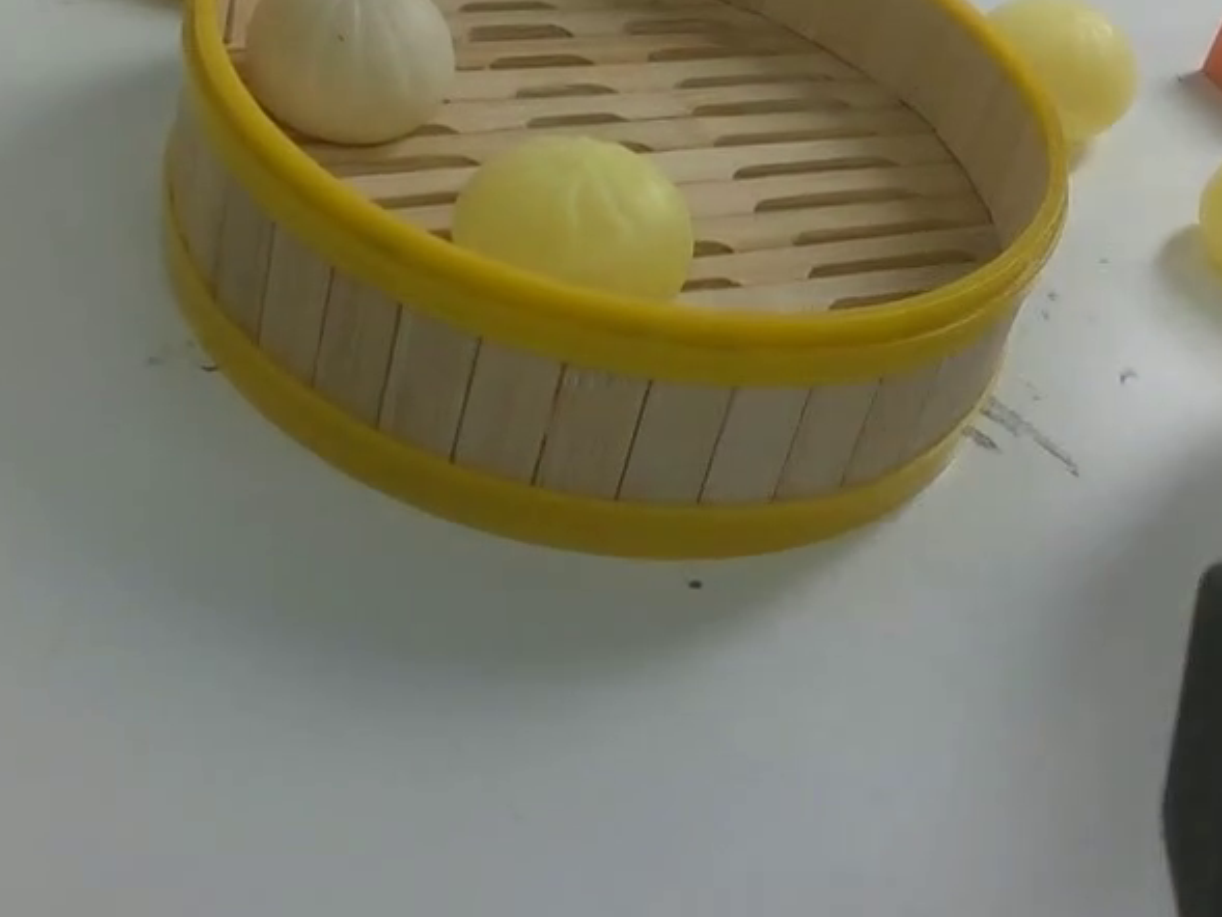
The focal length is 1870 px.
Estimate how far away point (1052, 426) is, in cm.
47.3
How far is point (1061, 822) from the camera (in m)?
0.374
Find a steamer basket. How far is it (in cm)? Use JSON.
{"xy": [696, 23], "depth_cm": 53.5}
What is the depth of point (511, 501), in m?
0.400
